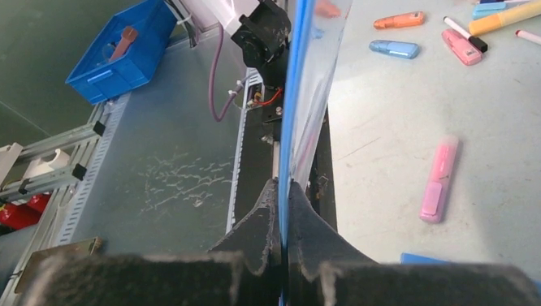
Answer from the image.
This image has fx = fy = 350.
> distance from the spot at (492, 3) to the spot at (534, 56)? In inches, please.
It comes to 4.7in.
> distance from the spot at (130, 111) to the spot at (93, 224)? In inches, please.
It comes to 11.5in.
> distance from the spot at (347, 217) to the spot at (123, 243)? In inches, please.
It comes to 14.7in.
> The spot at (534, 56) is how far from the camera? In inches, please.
It's roughly 17.6in from the lens.
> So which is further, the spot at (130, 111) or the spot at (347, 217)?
I'd go with the spot at (130, 111).
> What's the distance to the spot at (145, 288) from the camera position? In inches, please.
The spot at (145, 288) sits about 1.3in away.
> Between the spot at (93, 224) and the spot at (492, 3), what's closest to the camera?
It's the spot at (492, 3).
